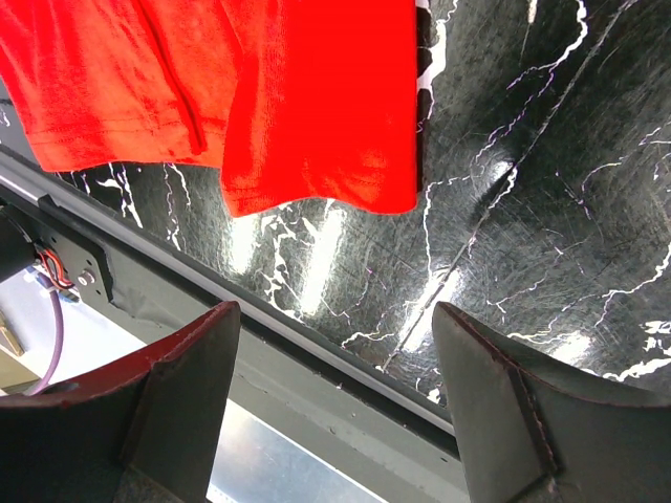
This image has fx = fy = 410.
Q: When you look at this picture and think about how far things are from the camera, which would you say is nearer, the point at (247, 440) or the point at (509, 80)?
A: Closer: the point at (509, 80)
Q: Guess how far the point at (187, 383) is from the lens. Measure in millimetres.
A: Depth: 97mm.
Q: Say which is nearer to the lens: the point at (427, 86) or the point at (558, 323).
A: Closer: the point at (427, 86)
